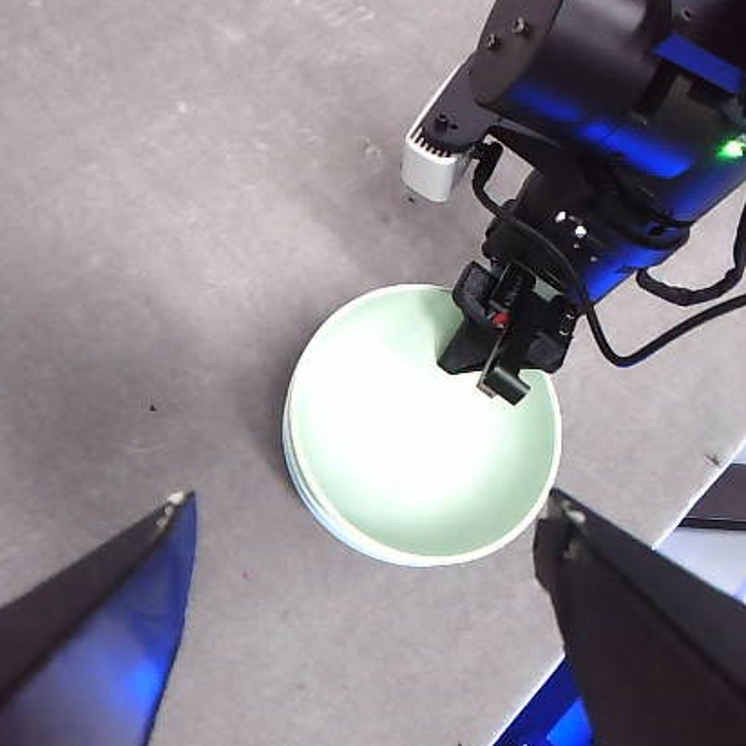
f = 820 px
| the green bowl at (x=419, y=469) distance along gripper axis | 0.285 metres |
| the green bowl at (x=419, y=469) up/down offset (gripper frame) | down 0.145 metres |
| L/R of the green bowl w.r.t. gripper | right |
